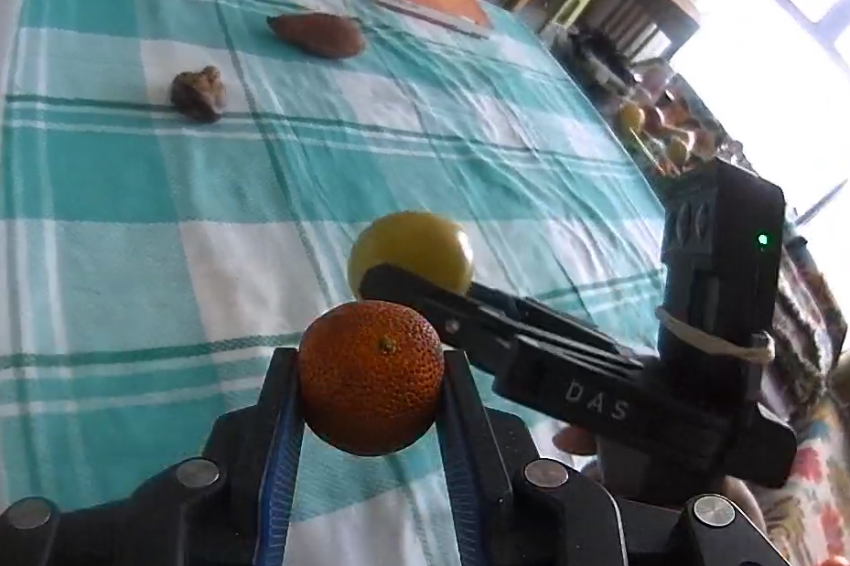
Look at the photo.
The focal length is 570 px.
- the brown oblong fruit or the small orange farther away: The brown oblong fruit.
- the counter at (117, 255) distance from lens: 11.0 inches.
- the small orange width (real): 1.1 inches.
